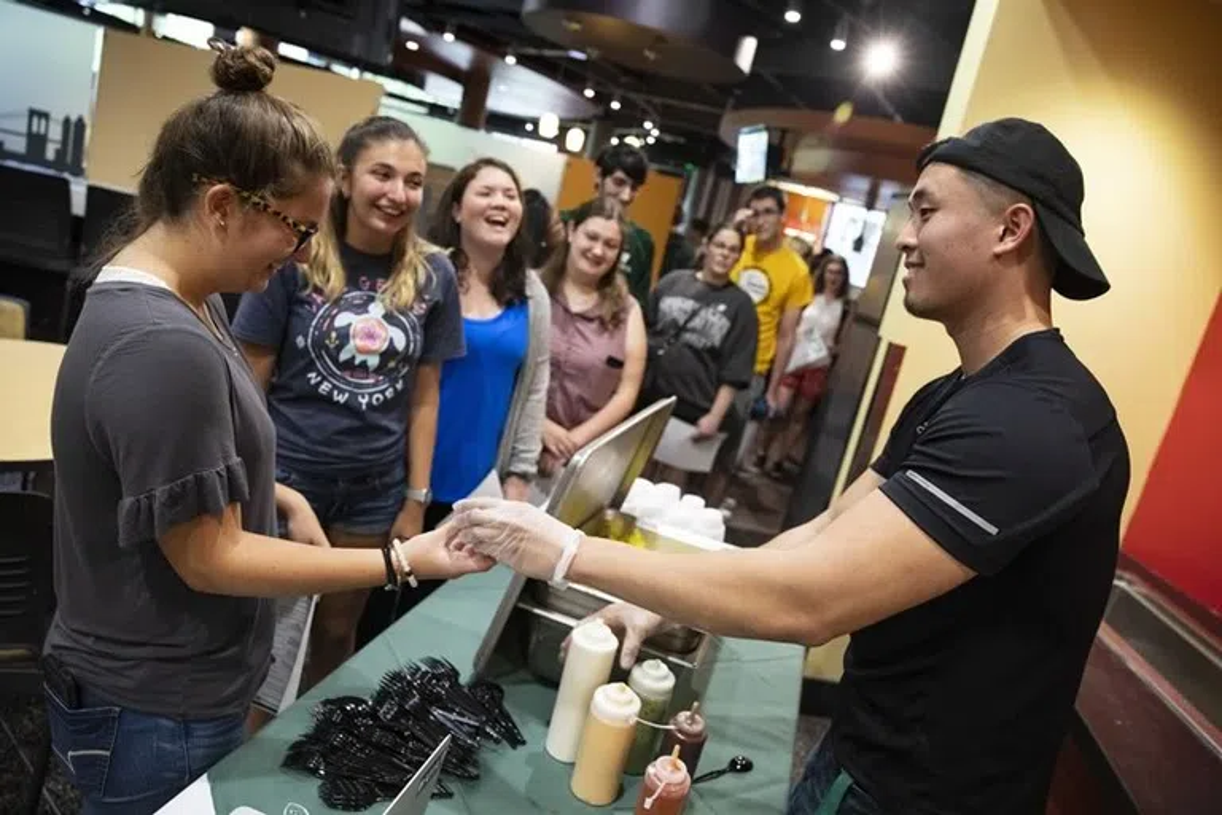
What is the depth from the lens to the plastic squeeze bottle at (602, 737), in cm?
123.7
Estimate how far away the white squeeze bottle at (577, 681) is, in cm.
131.3
